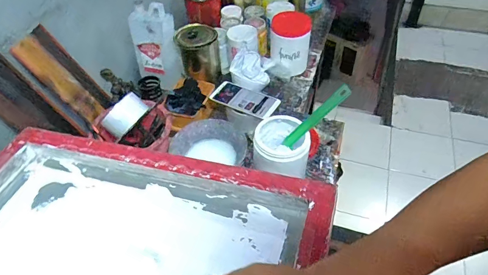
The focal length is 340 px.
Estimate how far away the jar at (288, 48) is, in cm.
91.3
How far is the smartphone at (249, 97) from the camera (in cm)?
80.5
